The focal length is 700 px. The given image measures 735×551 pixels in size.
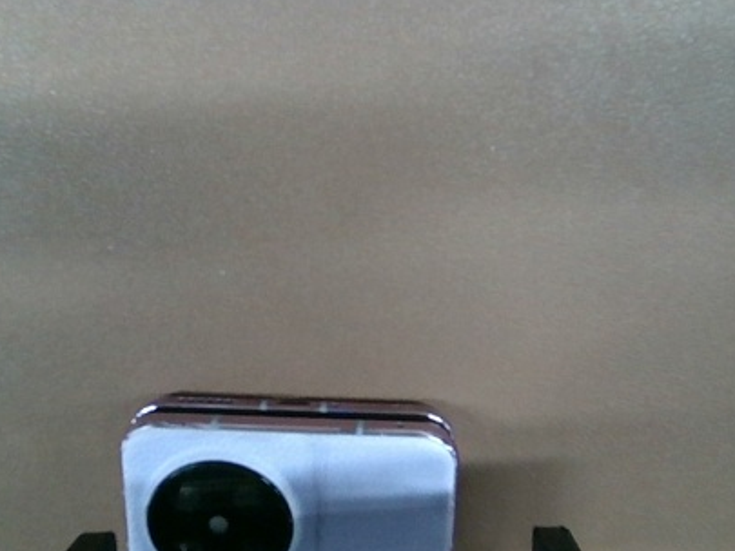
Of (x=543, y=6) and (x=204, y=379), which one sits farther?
(x=204, y=379)

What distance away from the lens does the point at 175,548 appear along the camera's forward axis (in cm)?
15.4

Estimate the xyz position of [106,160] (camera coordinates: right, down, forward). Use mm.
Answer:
(-57, -25, 154)

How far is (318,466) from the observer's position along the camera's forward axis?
15.0 cm

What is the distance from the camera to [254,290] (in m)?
0.160

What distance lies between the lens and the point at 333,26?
0.145 m

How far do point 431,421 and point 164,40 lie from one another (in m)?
0.101

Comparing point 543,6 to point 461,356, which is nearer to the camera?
point 543,6

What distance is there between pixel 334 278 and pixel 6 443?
0.092 m

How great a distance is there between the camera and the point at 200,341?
0.537 ft

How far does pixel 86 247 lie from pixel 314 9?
0.073 metres

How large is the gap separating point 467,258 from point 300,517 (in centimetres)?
6.8

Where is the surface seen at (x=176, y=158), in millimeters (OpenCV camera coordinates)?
(-41, -25, 153)

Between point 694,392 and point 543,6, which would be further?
point 694,392

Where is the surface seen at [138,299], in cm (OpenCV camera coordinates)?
(-5.3, 0.6, 16.2)

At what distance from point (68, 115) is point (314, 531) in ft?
0.345

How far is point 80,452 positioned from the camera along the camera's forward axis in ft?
0.562

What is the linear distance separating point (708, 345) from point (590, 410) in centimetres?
3.1

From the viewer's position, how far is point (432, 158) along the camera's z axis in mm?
151

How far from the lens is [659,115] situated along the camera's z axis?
0.485 feet

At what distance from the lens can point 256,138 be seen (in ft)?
0.497
